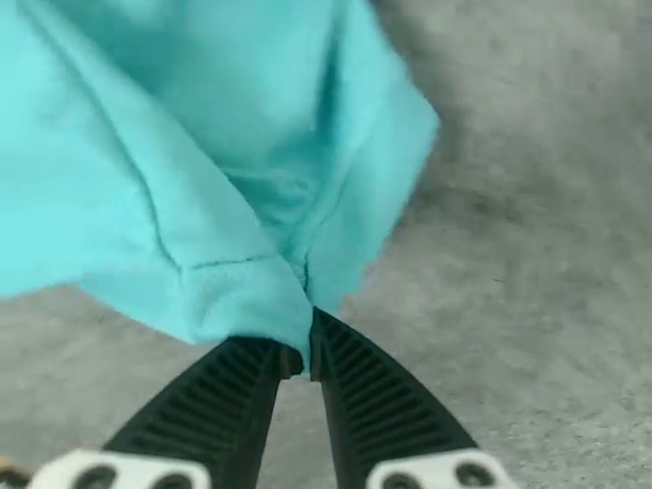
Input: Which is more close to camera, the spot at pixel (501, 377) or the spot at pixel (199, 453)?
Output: I'd say the spot at pixel (199, 453).
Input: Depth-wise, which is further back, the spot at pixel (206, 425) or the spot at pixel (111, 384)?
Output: The spot at pixel (111, 384), it's more distant.
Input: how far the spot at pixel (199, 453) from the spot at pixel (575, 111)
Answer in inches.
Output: I'd say 6.6 inches.
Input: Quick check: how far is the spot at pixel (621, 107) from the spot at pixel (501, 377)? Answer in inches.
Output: 4.9 inches or so.
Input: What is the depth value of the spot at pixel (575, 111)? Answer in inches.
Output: Close to 6.7 inches.
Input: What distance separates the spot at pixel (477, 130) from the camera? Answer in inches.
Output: It's roughly 6.8 inches from the lens.
